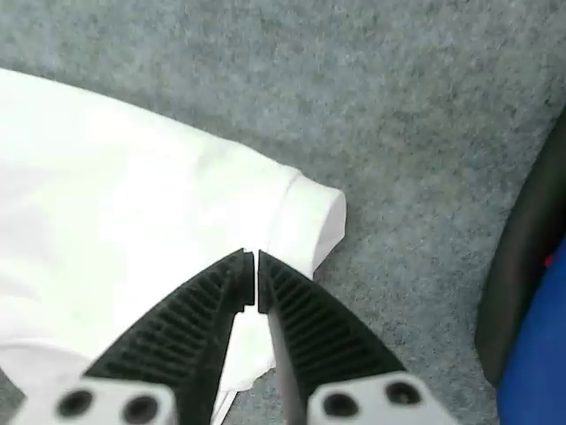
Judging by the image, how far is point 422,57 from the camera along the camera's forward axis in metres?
0.16

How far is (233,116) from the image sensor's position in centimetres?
16.9

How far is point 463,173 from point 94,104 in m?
0.16

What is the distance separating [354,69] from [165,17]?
0.08 meters

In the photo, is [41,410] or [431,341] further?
[431,341]

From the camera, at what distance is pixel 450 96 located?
0.16 metres

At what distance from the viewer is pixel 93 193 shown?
0.18 metres

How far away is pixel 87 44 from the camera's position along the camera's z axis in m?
0.16

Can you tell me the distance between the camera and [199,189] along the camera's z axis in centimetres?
17.1

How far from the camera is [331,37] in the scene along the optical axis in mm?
157

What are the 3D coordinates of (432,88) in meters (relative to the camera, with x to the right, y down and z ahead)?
(0.062, -0.048, 0.162)

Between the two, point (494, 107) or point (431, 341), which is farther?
point (431, 341)

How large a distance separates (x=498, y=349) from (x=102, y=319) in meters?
0.19

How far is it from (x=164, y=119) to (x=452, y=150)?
122 mm

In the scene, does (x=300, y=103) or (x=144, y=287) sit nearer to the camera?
(x=300, y=103)

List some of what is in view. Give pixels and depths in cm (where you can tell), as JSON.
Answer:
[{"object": "white fabric", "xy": [133, 204], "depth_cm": 17.9}, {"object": "sleeve cuff", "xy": [320, 222]}]

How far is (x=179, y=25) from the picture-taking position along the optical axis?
0.16m

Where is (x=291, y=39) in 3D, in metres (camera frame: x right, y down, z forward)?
(0.006, -0.066, 0.158)
